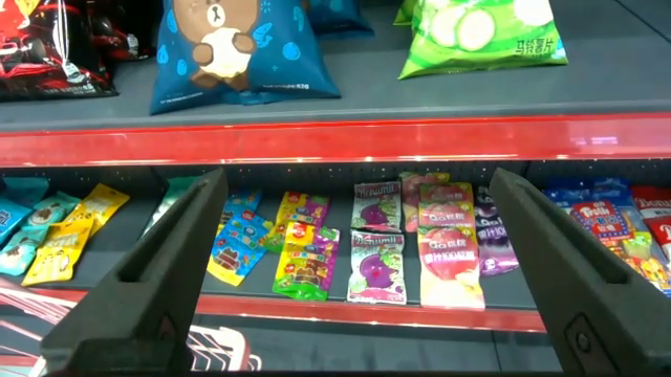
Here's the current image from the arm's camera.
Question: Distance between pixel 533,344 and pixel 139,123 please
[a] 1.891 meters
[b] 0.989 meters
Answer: [b]

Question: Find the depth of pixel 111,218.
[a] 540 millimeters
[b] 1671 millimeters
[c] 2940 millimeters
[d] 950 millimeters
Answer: [d]

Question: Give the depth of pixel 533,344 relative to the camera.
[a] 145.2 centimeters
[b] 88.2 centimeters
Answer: [b]

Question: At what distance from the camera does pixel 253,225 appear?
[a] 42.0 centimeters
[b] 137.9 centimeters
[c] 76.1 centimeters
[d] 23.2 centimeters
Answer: [c]

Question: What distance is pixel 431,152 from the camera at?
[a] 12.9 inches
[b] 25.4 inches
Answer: [a]

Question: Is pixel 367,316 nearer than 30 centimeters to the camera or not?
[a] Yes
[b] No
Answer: [b]

